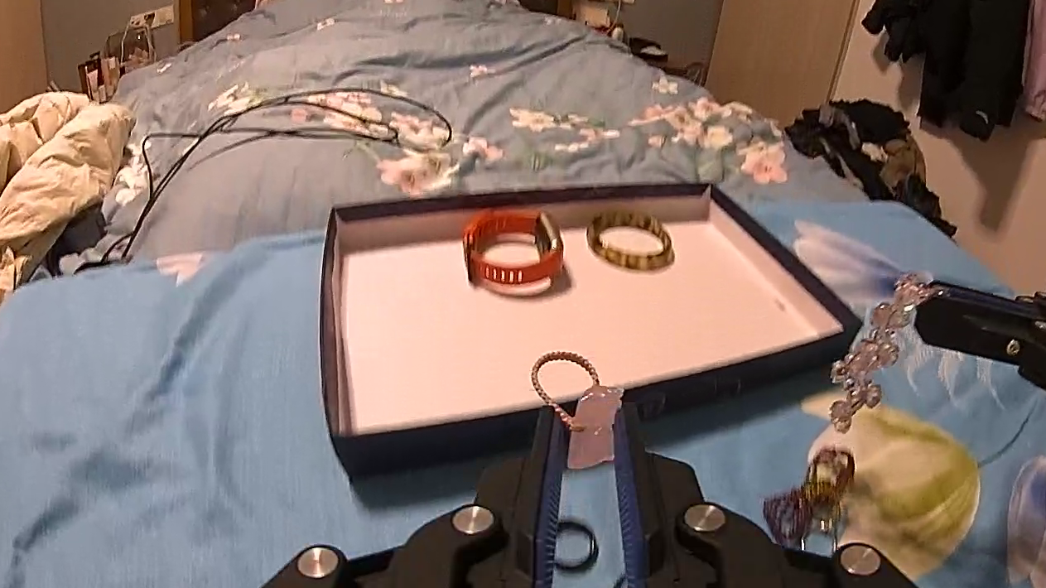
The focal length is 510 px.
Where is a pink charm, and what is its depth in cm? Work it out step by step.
Pixel: (598, 407)
Edges: (588, 467), (600, 385)
Apparent size = √((600 - 588)² + (467 - 385)²) = 83 px
Physical size ≈ 2.3 cm
Depth = focal length · physical size / apparent size = 510 · 2.3 / 83 = 14.1 cm
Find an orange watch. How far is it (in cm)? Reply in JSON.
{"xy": [488, 228], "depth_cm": 34.0}
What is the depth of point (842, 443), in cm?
24.4
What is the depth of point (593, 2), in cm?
218.9
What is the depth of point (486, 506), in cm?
8.7
